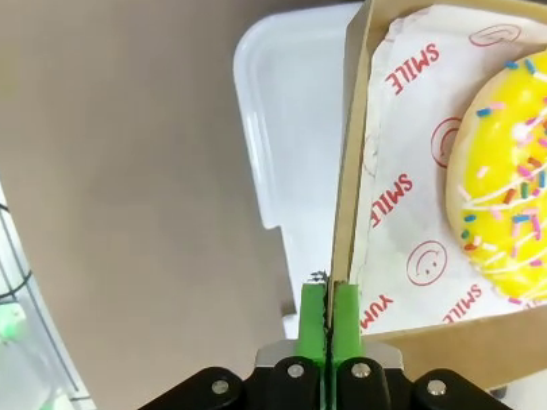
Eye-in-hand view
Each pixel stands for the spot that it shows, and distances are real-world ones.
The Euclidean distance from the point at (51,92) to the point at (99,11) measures 0.084 meters.
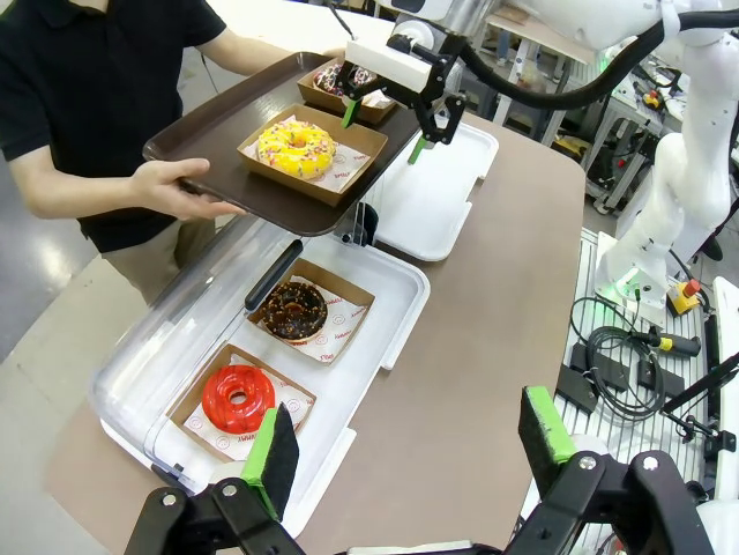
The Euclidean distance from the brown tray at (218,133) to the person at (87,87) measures 0.223 meters.
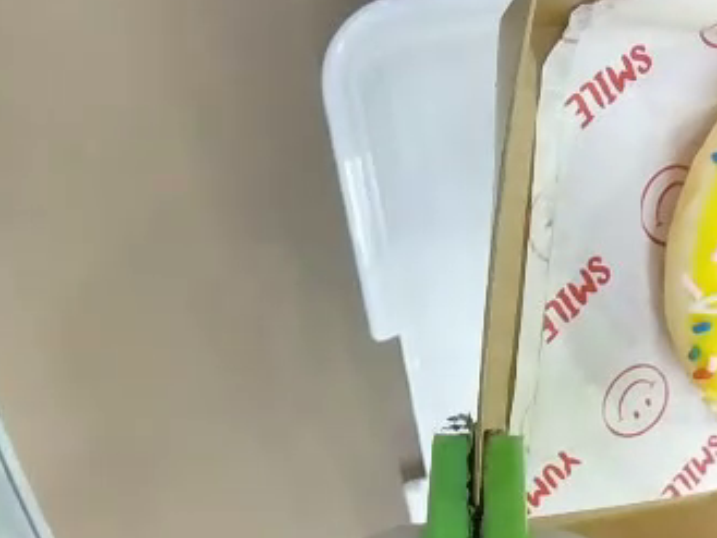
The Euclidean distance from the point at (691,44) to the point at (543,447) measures 0.091 meters.
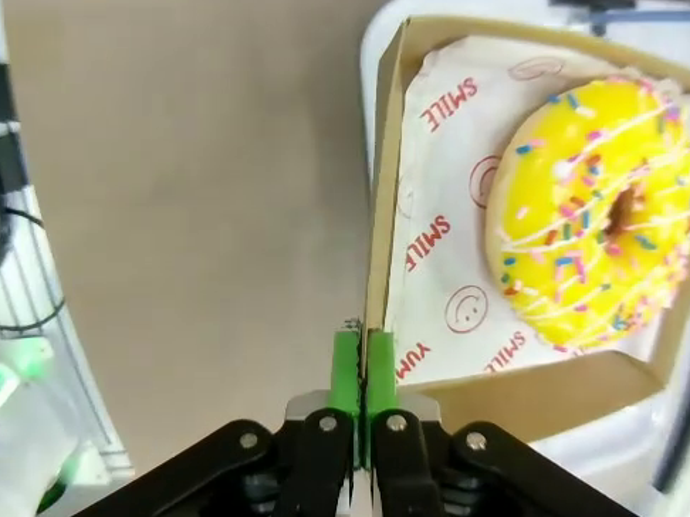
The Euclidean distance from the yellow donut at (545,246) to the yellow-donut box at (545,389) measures 0.076 meters.
